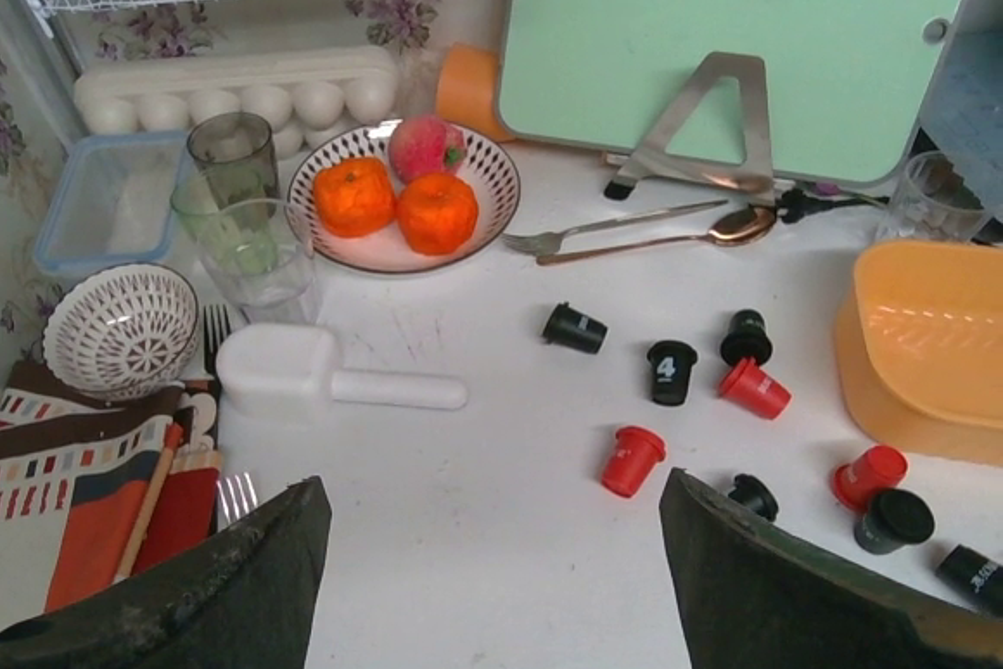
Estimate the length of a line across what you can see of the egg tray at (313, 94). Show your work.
Physical size ~ 28.5 cm
Edge pixels: (83, 117), (395, 97)
Size in pixels = sqrt((395 - 83)**2 + (117 - 97)**2) = 313 px
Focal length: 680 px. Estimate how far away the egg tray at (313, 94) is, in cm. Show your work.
Distance = focal length * physical size / size in pixels = 680 * 28.5 / 313 = 61.9 cm
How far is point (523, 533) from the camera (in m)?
0.451
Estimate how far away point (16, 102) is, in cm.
59.2
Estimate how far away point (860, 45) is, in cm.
52.3
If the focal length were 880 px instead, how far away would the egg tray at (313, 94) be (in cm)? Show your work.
Distance = focal length * physical size / size in pixels = 880 * 28.5 / 313 = 80.1 cm
